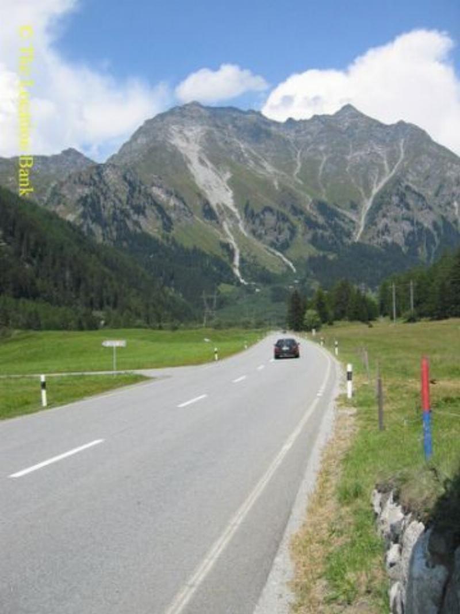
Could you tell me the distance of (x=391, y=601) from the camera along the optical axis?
5043 mm

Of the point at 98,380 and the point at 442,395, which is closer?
the point at 442,395

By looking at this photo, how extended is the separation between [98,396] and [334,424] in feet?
39.4

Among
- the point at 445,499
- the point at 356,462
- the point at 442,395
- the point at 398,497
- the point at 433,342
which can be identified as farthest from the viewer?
the point at 433,342

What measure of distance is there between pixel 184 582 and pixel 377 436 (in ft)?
25.0

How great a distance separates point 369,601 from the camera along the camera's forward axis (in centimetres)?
541

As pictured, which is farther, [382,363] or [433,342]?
[433,342]

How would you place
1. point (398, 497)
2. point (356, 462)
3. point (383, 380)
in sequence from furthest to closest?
point (383, 380) → point (356, 462) → point (398, 497)

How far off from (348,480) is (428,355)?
39.8 metres

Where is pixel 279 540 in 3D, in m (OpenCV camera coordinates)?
(0.52, 2.46, 7.31)

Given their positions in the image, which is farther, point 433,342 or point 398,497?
point 433,342

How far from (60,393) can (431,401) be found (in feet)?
49.4

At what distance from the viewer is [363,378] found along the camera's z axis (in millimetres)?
29719

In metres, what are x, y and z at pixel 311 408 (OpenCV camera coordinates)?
(2.30, 2.86, 19.56)

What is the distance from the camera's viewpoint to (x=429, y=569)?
4359 millimetres

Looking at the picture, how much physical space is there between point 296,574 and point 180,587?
1.09 metres

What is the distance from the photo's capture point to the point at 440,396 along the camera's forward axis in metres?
19.7

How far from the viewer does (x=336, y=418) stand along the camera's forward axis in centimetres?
1730

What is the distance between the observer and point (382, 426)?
550 inches

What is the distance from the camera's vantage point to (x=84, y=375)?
39.9 metres

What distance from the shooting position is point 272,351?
2532 inches

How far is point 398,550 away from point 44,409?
1791 centimetres

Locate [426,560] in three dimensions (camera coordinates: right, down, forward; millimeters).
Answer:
(1263, 1622, 4438)
